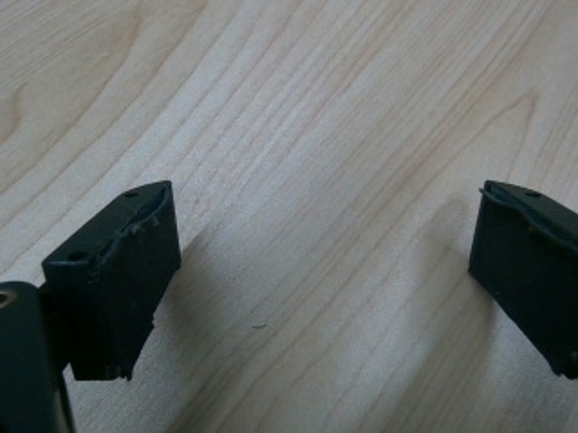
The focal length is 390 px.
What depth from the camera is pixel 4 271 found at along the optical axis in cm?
10.4

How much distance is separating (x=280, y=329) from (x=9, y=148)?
0.099 metres

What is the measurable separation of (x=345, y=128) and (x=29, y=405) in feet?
0.331

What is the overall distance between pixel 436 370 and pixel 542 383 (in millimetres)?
25

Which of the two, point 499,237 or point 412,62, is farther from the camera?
point 412,62

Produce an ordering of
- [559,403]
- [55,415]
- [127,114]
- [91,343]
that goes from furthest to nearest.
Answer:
1. [127,114]
2. [559,403]
3. [91,343]
4. [55,415]

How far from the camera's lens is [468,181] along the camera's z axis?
0.366ft

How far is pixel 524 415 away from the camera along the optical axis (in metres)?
0.087

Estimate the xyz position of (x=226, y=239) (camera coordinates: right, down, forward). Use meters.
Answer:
(-0.017, 0.006, 0.106)

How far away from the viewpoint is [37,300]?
6.1 centimetres

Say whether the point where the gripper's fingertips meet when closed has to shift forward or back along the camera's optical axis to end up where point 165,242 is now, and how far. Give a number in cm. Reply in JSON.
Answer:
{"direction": "back", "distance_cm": 2.7}

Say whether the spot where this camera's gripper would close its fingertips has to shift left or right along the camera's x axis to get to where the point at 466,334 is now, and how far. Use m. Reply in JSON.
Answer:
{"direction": "right", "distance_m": 0.031}

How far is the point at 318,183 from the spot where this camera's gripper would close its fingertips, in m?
0.012

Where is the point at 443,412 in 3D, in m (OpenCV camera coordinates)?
(0.035, 0.044, 0.087)

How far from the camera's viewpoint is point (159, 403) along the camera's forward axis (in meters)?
0.090

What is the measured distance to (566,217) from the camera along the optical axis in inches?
2.76

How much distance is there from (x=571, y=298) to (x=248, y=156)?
0.086m

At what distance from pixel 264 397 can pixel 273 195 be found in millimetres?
52

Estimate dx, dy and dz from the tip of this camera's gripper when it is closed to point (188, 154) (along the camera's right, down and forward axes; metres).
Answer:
(-0.042, -0.021, 0.006)

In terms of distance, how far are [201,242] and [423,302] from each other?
6.0 cm

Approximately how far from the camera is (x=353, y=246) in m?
0.104

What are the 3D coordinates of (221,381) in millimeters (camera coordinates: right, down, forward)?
(-16, 38, 91)

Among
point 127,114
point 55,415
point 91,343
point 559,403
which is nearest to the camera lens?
point 55,415

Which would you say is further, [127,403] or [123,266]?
[127,403]

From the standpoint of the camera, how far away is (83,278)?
6.0cm

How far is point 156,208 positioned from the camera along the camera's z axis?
0.081 metres

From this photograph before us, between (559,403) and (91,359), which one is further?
(559,403)
